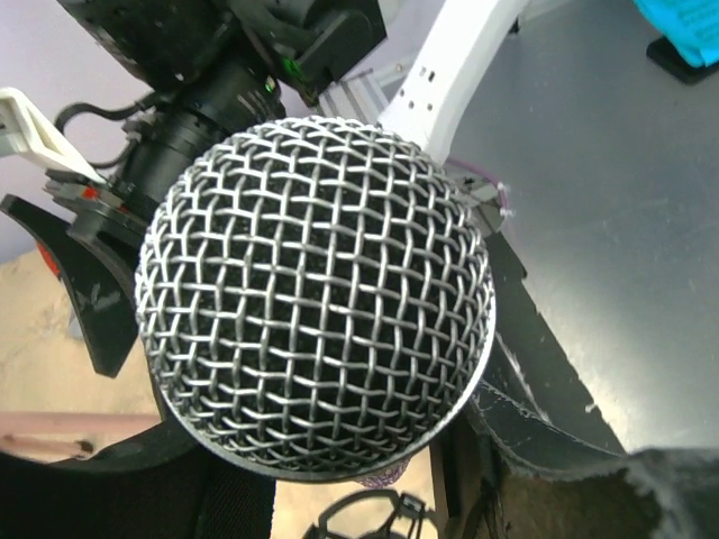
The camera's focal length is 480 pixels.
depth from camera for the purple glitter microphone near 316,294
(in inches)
2.7 in.
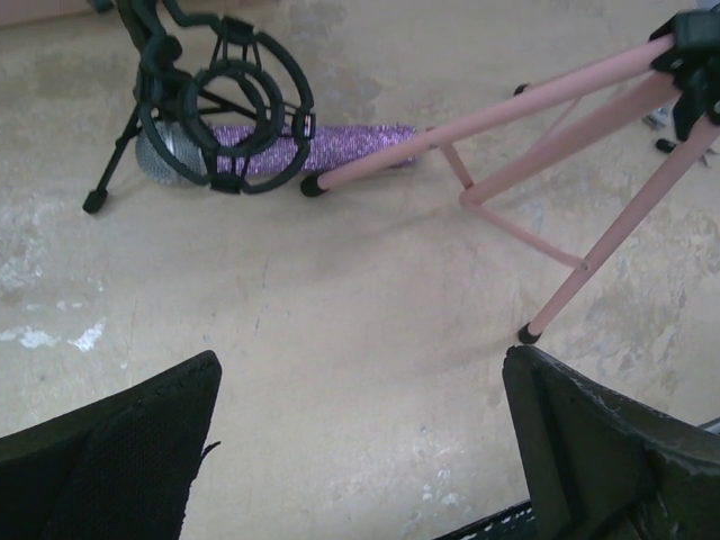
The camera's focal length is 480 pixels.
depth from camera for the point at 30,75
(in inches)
16.2 in.
